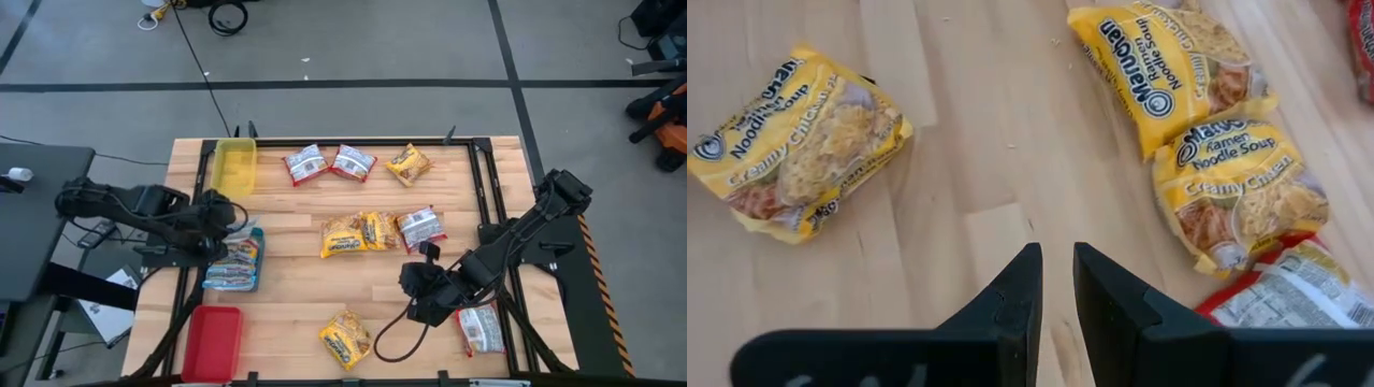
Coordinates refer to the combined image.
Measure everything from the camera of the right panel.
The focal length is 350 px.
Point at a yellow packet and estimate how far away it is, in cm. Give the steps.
Pixel: (797, 140)
Edge pixels: (732, 211), (867, 77)
Size in pixels = sqrt((867 - 732)**2 + (211 - 77)**2) = 190 px
Physical size ~ 12.3 cm
Depth = focal length * physical size / size in pixels = 350 * 12.3 / 190 = 22.7 cm
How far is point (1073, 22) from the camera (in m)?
0.302
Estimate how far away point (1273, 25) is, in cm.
34.4
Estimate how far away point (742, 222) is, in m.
0.225
